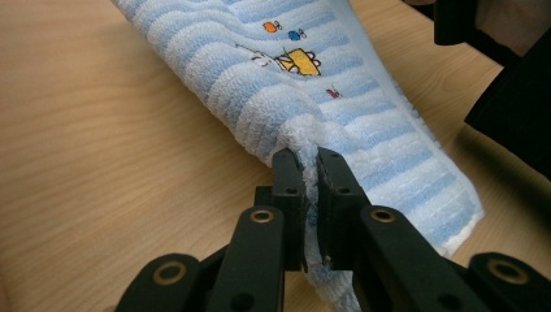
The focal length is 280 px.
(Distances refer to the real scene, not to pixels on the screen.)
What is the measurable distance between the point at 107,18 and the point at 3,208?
15.7 cm

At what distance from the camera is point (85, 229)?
0.126 metres

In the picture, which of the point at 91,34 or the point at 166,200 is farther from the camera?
the point at 91,34

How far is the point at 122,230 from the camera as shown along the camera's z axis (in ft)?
0.424

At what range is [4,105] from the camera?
0.501 ft

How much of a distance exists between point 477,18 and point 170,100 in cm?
21.0

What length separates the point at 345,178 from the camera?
0.084m

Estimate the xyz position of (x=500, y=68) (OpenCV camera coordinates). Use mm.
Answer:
(249, -97, 309)

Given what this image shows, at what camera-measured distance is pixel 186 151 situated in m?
0.161

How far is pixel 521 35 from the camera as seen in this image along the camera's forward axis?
0.171m

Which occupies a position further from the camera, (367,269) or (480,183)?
(480,183)

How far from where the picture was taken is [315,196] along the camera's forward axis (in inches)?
3.81

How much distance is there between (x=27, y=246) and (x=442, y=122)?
273mm

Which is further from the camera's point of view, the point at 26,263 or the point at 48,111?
the point at 48,111

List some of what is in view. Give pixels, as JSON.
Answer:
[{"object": "towel", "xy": [338, 98]}]

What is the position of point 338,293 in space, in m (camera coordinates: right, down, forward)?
(0.020, 0.044, 0.091)

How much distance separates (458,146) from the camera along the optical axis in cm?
21.6
